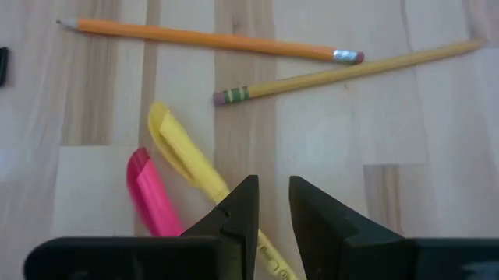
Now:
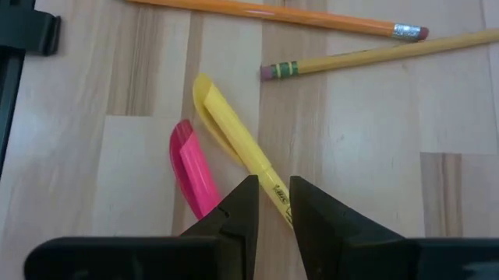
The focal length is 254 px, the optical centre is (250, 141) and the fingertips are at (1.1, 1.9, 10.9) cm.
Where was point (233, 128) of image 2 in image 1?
[189, 154]
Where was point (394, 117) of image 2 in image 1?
[339, 134]
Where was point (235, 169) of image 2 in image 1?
[193, 192]
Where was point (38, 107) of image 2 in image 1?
out of view
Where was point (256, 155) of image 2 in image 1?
[212, 178]
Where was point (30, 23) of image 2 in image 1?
out of view
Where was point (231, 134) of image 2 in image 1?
[188, 159]
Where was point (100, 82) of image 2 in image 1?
[54, 112]
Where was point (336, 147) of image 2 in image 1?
[288, 165]
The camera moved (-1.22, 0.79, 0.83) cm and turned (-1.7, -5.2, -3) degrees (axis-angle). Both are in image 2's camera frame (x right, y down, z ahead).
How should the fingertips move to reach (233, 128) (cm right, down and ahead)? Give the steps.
In image 1: (189, 154)
Lens distortion: small
Without the rotation = (189, 154) rotated by (1.7, 5.2, 3) degrees = (213, 144)
Shift in x = 213 - 233 = -20 px
Pixels from centre = 213 - 250 = -37 px
Depth = (focal length * move right - pixels from centre * move ahead) / shift = (254 * (-1.22) - (-37) * 0.83) / (-20) = (-309.88 - (-30.71)) / (-20) = -279.17 / (-20) = 14.0 cm
Right of the camera = (x - centre x) * depth / focal length = (233 - 250) * 14.0 / 254 = -0.9 cm
Down from the camera = (y - centre y) * depth / focal length = (128 - 141) * 14.0 / 254 = -0.7 cm
Offset = (right, down, depth) - fingertips = (-0.9, -0.7, 14.0) - (1.1, 1.9, 10.9) = (-2.0, -2.6, 3.1) cm
Between the fingers? no
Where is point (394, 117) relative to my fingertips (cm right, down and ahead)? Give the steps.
In image 1: (339, 134)
Lens distortion: small
Without the rotation = (339, 134) rotated by (1.7, 5.2, 3) degrees = (366, 132)
Shift in x = 366 - 394 = -28 px
Pixels from centre = 366 - 250 = 116 px
Depth = (focal length * move right - pixels from centre * move ahead) / shift = (254 * (-1.22) - 116 * 0.83) / (-28) = (-309.88 - 96.28) / (-28) = -406.16 / (-28) = 14.5 cm
Right of the camera = (x - centre x) * depth / focal length = (394 - 250) * 14.5 / 254 = 8.2 cm
Down from the camera = (y - centre y) * depth / focal length = (117 - 141) * 14.5 / 254 = -1.4 cm
Offset = (right, down, depth) - fingertips = (8.2, -1.4, 14.5) - (1.1, 1.9, 10.9) = (7.1, -3.3, 3.6) cm
Between the fingers? no
